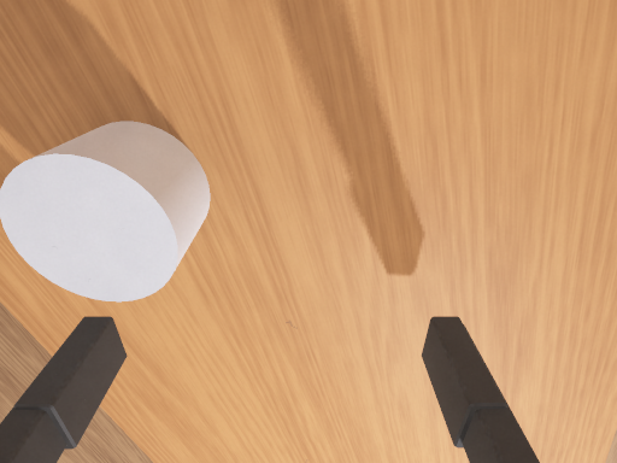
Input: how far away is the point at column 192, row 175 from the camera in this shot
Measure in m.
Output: The depth is 0.095 metres.
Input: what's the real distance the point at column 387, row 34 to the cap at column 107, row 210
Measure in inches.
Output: About 3.1 inches.
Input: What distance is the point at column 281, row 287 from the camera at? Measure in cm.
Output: 12.6 centimetres from the camera.
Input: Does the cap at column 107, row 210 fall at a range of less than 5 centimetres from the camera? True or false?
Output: False
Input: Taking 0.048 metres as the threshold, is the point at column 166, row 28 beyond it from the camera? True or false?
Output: True
